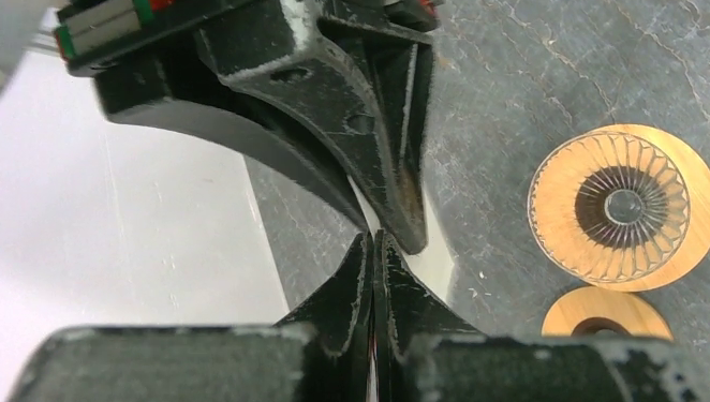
1. Range to the surface at (189, 114)? Report lengths in centimeters.
~10.6 cm
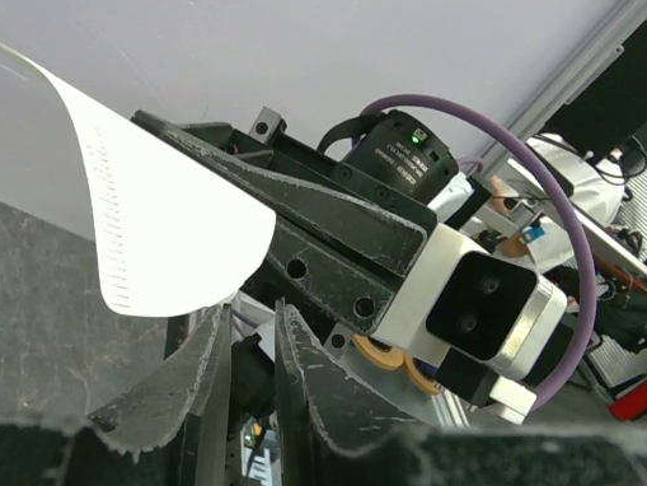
2. Range to the surface at (524, 65)? Report lengths in centimeters.
~81.1 cm
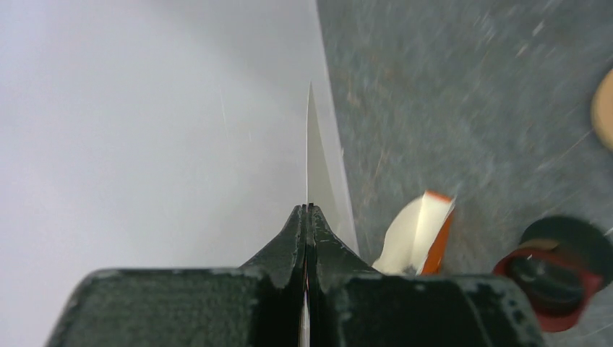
3. Range to the surface at (251, 105)? Report lengths in centimeters.
~52.6 cm
